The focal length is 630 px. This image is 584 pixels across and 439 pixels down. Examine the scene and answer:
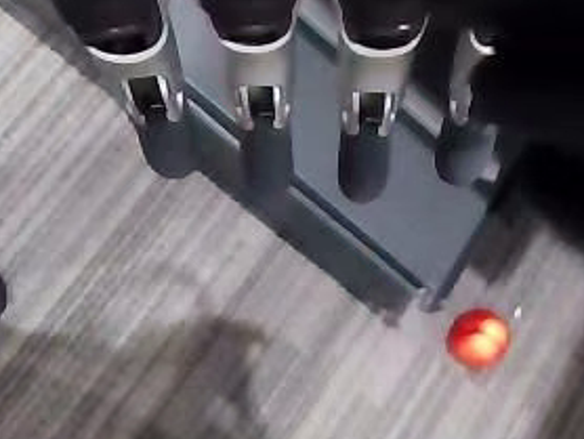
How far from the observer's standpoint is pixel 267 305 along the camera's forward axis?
618 mm

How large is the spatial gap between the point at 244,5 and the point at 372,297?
21.30 inches

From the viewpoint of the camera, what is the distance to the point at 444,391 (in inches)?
25.31

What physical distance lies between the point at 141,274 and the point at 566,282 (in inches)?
18.10

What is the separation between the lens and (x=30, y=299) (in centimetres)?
56.9

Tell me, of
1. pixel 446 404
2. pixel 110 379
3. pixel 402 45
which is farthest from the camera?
pixel 446 404

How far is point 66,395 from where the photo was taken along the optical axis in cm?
56.0

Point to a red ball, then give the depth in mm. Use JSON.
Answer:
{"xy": [480, 339], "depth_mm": 618}

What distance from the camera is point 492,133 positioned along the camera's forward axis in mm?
156

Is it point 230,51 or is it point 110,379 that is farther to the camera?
point 110,379

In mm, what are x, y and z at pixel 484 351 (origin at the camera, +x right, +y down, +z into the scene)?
(194, 131, 617)

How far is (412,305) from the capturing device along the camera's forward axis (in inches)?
25.75

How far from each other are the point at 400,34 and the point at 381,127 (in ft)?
0.112

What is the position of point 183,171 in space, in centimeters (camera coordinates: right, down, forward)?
(-2.7, -1.1, 16.7)

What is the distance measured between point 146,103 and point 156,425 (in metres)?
0.483

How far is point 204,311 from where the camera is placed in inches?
23.75

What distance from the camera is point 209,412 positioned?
0.584 meters

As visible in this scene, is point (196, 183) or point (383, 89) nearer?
point (383, 89)
